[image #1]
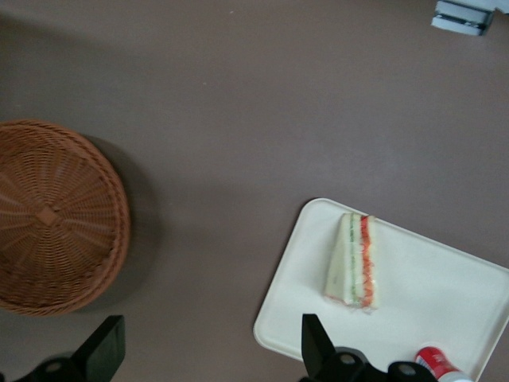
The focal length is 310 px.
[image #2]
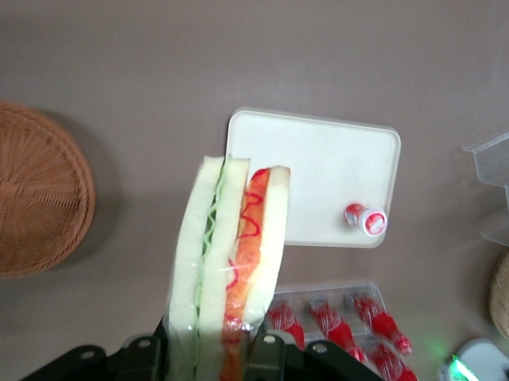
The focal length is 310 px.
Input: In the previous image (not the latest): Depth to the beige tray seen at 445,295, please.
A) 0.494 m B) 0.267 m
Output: A
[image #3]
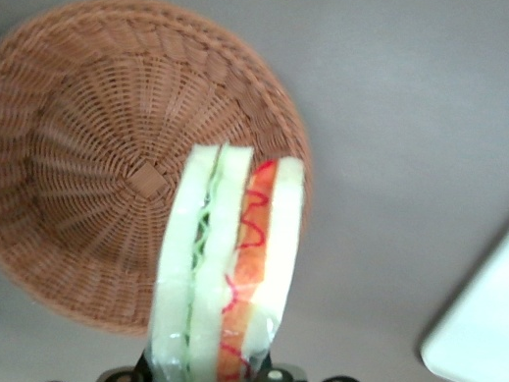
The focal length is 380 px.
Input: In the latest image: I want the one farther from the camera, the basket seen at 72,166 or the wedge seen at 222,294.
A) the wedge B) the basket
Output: B
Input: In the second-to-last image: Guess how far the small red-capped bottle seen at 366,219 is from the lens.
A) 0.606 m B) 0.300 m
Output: A
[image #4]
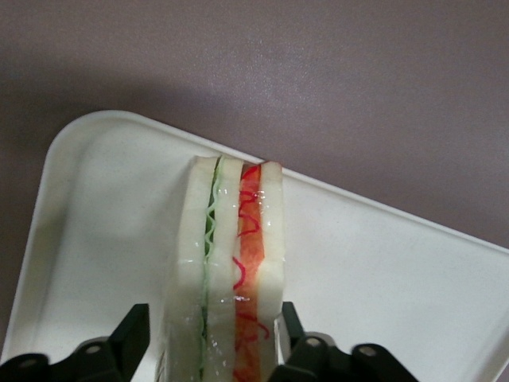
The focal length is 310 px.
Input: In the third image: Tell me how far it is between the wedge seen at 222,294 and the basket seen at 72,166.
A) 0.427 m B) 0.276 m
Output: B
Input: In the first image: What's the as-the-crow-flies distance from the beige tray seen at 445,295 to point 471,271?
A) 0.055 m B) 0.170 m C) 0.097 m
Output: A
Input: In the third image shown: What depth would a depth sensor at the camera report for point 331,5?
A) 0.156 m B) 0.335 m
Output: B
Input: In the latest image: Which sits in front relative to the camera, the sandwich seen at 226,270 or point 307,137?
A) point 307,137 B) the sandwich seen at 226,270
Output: B
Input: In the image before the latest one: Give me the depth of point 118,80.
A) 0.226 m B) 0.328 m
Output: B
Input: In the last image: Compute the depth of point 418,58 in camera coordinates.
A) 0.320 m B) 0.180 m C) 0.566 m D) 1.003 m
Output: B
